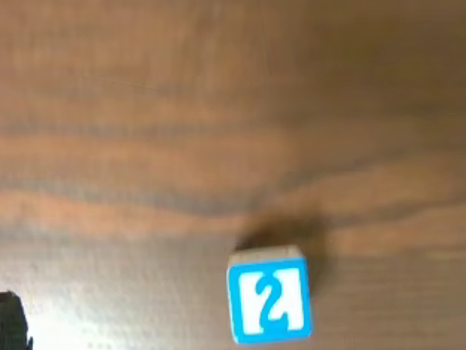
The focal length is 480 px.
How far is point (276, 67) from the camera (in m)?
0.21
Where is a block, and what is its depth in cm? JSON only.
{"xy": [267, 273], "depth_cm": 18.1}
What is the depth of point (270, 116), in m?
0.21
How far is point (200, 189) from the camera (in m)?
0.21
